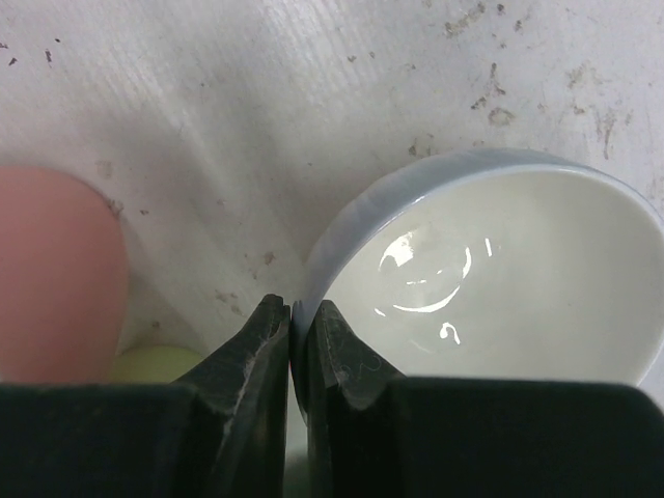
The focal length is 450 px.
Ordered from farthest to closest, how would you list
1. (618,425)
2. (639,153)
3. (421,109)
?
(639,153), (421,109), (618,425)

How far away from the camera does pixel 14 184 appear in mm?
122

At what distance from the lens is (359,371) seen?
8.4 centimetres

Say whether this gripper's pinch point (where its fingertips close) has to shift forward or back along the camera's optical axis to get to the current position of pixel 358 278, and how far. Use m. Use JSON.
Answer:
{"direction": "forward", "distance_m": 0.027}

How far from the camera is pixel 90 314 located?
11.0cm

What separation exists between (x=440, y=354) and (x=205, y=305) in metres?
0.100

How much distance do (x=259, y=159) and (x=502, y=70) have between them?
9.6 cm

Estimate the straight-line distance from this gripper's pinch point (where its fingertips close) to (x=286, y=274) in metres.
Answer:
0.042

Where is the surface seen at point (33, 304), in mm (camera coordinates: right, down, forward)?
(-62, 12, 90)

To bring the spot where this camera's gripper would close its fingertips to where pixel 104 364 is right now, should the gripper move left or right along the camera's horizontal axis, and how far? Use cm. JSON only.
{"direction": "left", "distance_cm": 4.9}

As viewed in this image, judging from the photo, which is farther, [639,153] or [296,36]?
[639,153]

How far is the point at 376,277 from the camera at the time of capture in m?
0.180

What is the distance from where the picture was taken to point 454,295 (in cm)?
18.9

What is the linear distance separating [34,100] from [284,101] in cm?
8.5

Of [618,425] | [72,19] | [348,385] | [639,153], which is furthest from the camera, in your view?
[639,153]

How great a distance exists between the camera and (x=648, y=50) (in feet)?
0.574

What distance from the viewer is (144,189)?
16.5cm

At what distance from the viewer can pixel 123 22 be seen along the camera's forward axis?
0.462ft

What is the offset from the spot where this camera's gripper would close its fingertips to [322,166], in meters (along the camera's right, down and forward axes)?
(0.008, -0.050, 0.024)

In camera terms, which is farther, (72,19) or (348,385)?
(72,19)

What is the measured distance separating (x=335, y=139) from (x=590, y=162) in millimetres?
108

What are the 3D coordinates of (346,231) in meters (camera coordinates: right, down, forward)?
(0.004, -0.005, 0.127)

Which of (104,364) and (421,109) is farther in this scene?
(421,109)

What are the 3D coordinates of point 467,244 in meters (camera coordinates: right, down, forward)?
(0.053, -0.002, 0.182)

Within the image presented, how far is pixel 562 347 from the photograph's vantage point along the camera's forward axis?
0.176m

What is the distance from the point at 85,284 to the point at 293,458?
0.164 m

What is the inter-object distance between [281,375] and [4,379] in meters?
0.054
